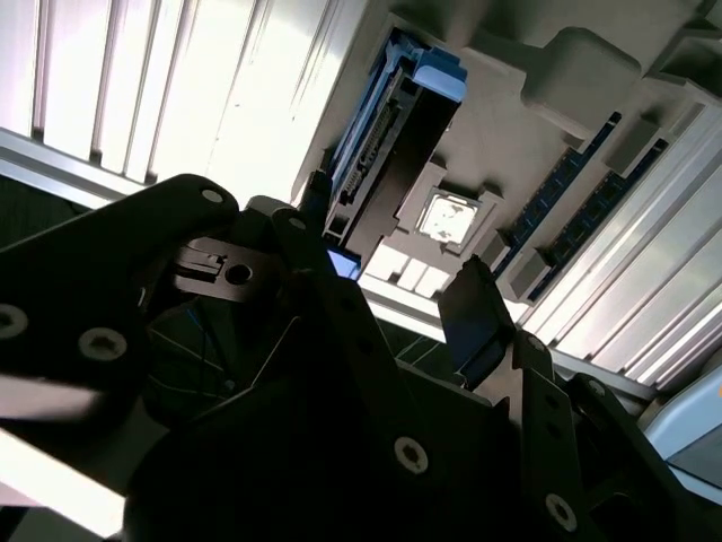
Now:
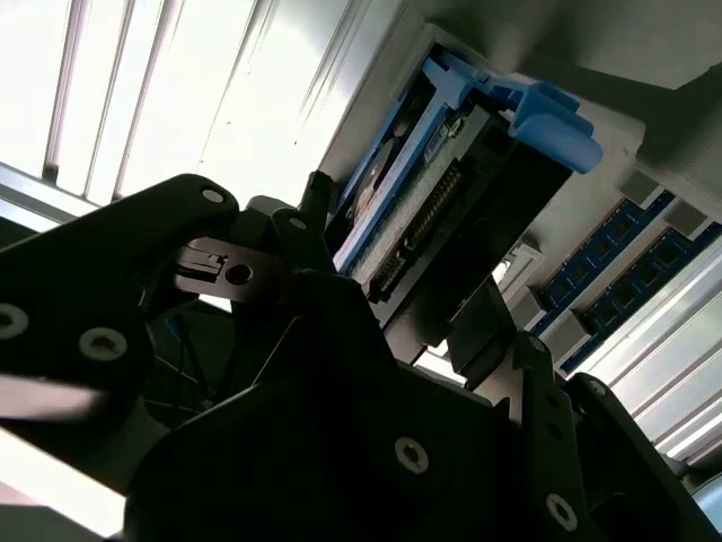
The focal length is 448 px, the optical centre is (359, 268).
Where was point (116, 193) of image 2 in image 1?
[149, 171]
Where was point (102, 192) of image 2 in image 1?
[137, 170]
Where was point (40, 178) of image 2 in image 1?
[87, 161]
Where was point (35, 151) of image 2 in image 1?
[84, 139]
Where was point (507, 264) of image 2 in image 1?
[474, 210]
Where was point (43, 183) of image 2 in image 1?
[90, 165]
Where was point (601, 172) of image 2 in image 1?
[544, 126]
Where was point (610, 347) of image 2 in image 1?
[576, 281]
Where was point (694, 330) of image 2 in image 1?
[647, 262]
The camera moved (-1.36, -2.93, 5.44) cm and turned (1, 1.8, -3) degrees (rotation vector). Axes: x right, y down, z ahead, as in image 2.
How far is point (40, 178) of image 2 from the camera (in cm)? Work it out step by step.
Match in image 1: (87, 161)
Lens distortion: small
Without the rotation = (87, 161) rotated by (-1, -1.8, 3) degrees = (75, 153)
Parallax in x = 75 − 40 = 35 px
Pixels from centre = 75 − 359 = -284 px
Depth = (focal length × move right − pixels from centre × move ahead) / parallax = (448 × (-1.36) − (-284) × 5.44) / 35 = (-609.28 − (-1544.96)) / 35 = 935.68 / 35 = 26.7 cm
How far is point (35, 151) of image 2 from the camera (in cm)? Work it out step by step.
Match in image 1: (84, 139)
Lens distortion: small
Without the rotation = (84, 139) rotated by (-1, -1.8, 3) degrees = (73, 130)
Parallax in x = 73 − 35 = 38 px
Pixels from centre = 73 − 359 = -286 px
Depth = (focal length × move right − pixels from centre × move ahead) / parallax = (448 × (-1.36) − (-286) × 5.44) / 38 = (-609.28 − (-1555.84)) / 38 = 946.56 / 38 = 24.9 cm
